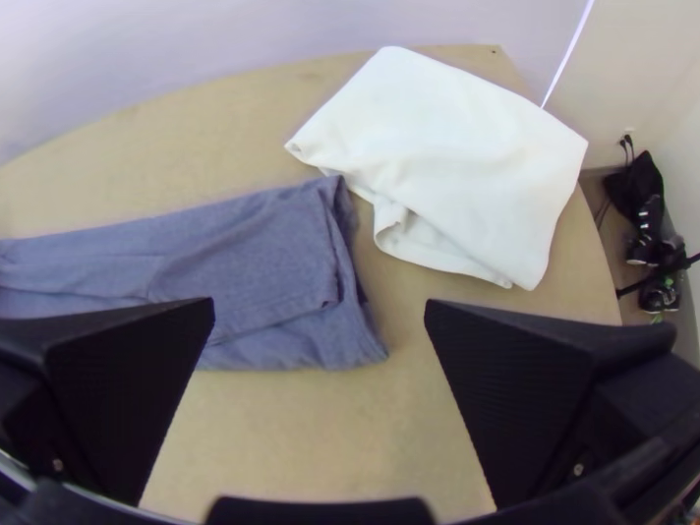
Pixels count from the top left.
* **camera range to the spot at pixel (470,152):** 31.4 cm
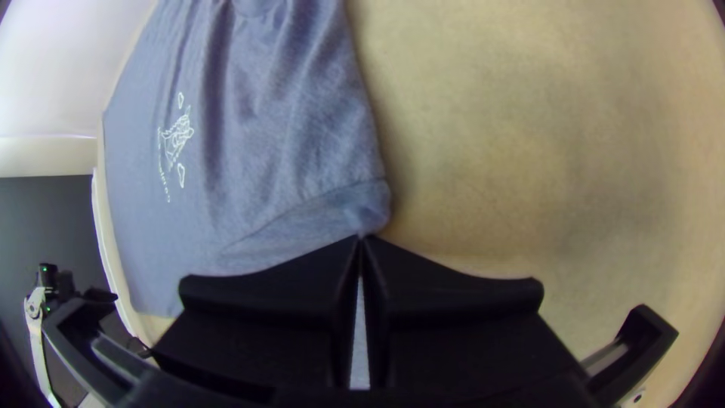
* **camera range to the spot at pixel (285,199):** 12.6 cm
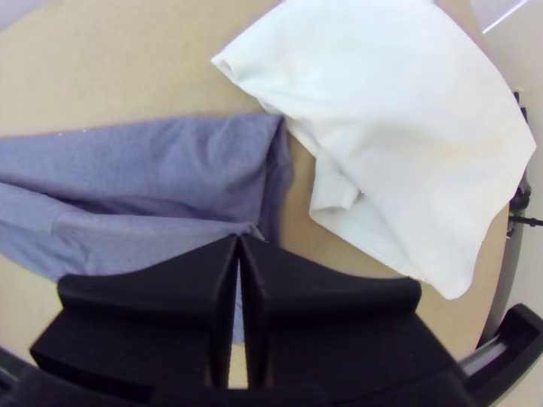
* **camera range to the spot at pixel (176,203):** 19.2 cm
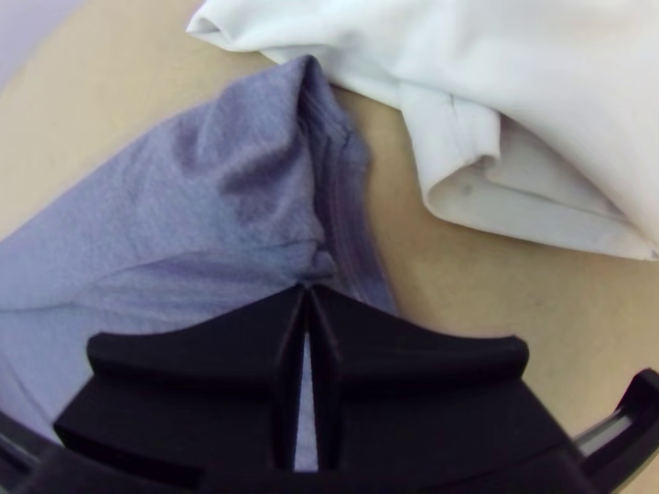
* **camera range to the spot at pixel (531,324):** 12.7 cm
